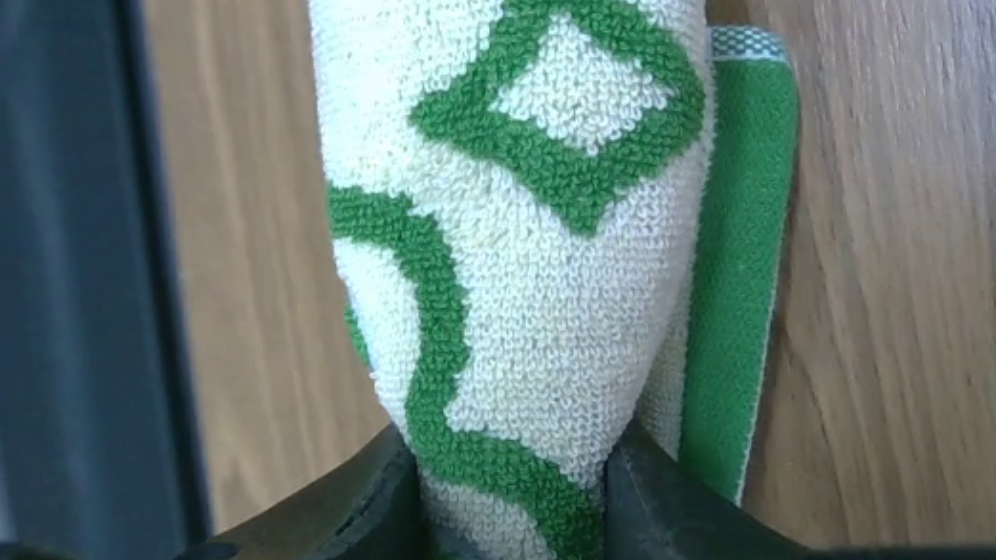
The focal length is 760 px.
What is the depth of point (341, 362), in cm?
19.1
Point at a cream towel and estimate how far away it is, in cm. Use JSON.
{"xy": [505, 234], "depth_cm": 10.2}
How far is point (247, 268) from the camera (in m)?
0.20
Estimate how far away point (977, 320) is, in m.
0.12
